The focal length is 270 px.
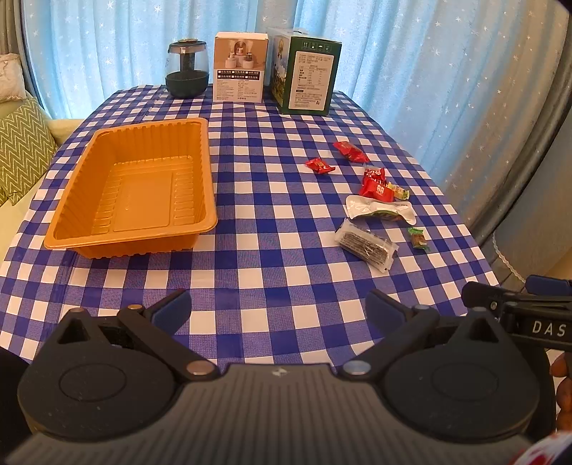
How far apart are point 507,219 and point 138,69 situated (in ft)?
5.982

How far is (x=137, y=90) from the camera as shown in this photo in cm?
69.3

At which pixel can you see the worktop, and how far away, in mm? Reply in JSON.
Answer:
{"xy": [271, 229], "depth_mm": 365}

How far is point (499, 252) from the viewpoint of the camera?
964 mm

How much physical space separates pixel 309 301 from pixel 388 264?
0.389 feet

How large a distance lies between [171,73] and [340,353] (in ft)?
2.512

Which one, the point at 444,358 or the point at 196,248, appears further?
the point at 196,248

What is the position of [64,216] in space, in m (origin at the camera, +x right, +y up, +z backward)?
(-0.271, 0.013, -0.257)

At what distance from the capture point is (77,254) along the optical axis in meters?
0.286

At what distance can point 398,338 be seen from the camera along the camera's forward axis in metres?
0.070

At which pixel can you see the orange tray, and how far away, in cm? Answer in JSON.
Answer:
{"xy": [133, 186], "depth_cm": 38.8}

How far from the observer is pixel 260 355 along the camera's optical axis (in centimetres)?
24.6

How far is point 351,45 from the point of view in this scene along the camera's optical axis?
72.4cm

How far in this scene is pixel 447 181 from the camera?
1.143 meters

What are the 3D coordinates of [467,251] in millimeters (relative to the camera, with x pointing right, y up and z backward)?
(327, -44, -378)

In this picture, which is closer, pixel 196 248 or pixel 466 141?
pixel 196 248

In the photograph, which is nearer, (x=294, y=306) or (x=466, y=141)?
(x=294, y=306)

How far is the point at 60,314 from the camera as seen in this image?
0.743 ft

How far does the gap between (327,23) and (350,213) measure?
27.57 inches
